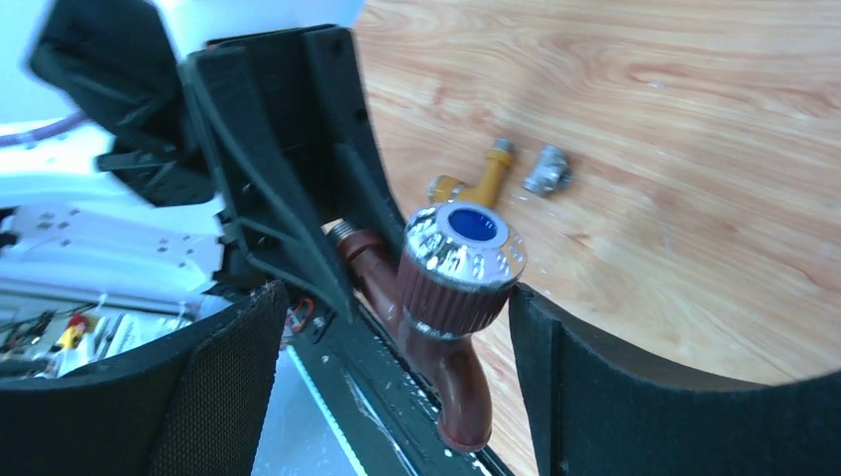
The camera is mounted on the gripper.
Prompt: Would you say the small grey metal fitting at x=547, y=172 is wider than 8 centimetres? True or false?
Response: false

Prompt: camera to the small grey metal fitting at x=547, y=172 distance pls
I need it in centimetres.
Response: 39.3 centimetres

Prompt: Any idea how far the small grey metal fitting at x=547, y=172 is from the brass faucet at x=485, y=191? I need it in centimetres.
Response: 7.2 centimetres

